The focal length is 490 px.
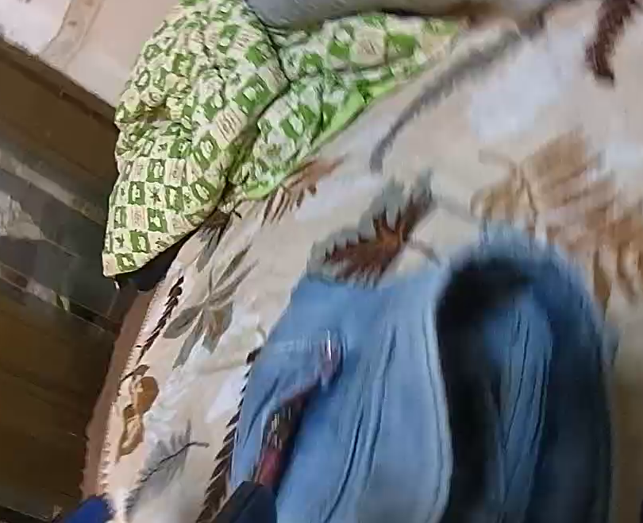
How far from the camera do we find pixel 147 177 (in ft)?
2.445

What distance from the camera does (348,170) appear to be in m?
0.485

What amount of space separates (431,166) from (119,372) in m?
0.650

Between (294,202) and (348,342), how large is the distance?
339mm

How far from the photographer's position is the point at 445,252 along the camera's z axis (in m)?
0.313

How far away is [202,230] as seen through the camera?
73.5 cm

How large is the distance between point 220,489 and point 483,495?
0.285 meters

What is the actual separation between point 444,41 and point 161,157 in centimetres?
46.0

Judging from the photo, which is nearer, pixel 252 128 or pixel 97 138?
pixel 252 128

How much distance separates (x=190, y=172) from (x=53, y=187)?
29.12 inches

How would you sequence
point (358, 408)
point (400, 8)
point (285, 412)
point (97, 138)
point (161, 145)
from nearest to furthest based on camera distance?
point (358, 408)
point (285, 412)
point (400, 8)
point (161, 145)
point (97, 138)

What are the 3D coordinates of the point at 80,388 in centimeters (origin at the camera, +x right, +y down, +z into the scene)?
(-62.6, 27.8, 110.0)

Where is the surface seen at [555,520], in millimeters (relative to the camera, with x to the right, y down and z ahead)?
(81, 92, 142)

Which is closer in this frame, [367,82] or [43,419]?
[367,82]

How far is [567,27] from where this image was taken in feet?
1.113

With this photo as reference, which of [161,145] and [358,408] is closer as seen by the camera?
[358,408]

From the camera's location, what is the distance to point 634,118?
24.7 cm

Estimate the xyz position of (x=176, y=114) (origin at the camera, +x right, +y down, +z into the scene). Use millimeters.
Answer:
(-241, -237, 740)

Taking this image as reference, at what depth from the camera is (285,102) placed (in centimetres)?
59.4

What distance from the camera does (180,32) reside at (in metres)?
0.728

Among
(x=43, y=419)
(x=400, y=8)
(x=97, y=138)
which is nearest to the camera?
(x=400, y=8)

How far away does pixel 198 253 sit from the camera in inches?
27.82

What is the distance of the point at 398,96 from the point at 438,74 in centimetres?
5.2
